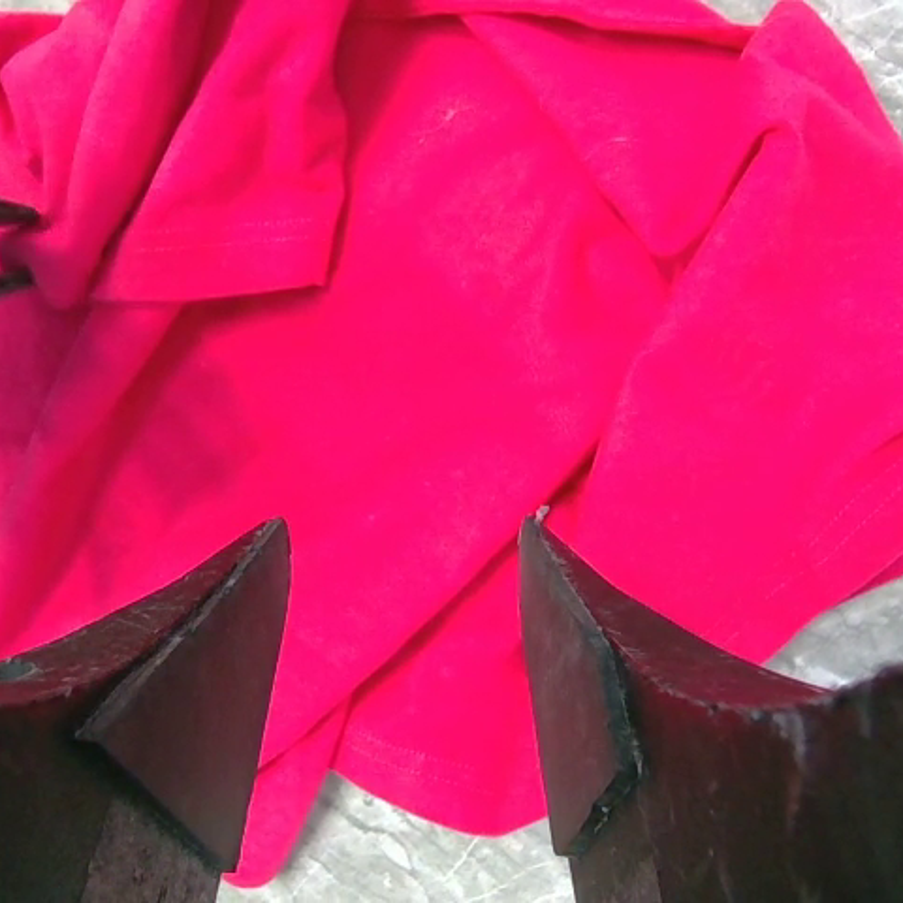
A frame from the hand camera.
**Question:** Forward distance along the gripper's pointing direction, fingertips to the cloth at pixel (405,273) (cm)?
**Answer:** approx. 14.0 centimetres

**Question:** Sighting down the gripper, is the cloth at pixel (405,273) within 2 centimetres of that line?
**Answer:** no

